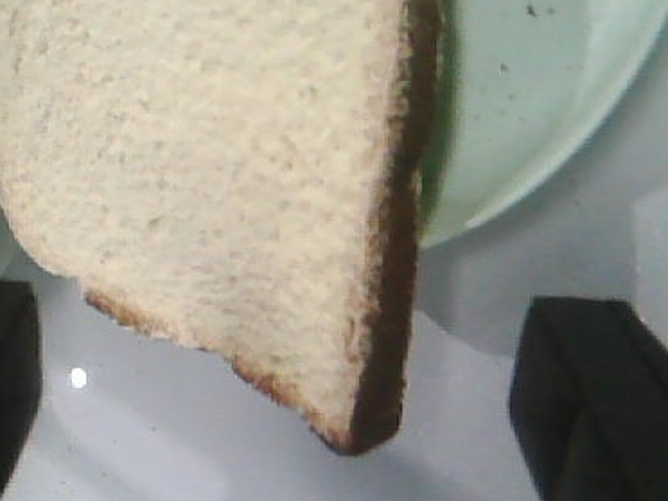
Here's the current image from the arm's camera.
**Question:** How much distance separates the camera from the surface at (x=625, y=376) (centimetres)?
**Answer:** Roughly 9.8 cm from the viewpoint.

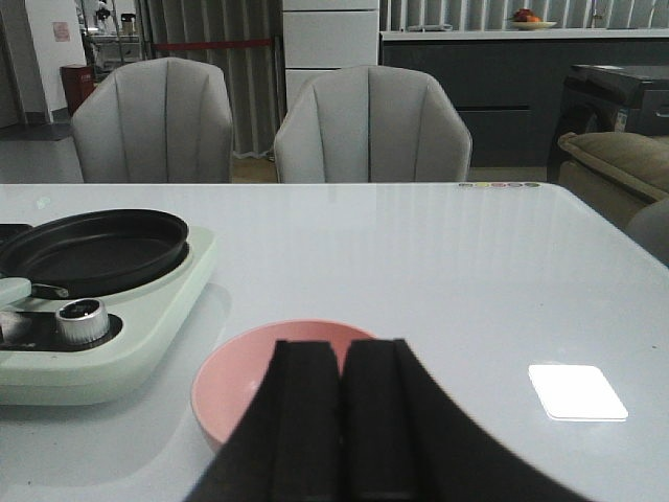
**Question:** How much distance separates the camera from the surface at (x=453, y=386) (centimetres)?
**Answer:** Roughly 41.0 cm from the viewpoint.

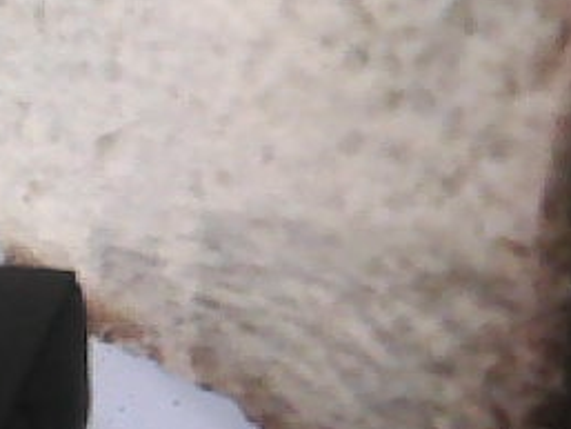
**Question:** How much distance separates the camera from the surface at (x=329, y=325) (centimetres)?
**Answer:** Roughly 11.2 cm from the viewpoint.

